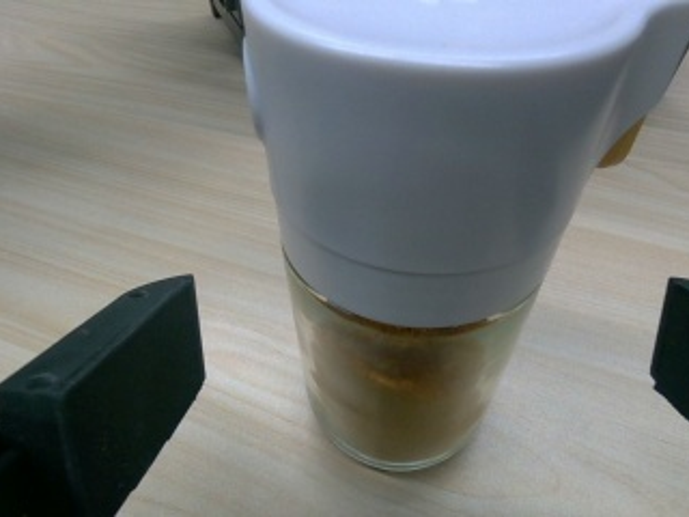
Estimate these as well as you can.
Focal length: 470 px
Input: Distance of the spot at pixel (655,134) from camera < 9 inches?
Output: No.
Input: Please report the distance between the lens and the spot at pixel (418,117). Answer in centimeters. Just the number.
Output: 6.3
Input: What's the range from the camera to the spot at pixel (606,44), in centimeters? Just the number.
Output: 6.2
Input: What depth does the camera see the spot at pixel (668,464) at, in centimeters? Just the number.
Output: 16.0
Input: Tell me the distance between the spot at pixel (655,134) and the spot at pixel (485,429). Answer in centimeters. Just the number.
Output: 26.6
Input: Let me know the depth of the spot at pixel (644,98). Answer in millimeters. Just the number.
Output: 85
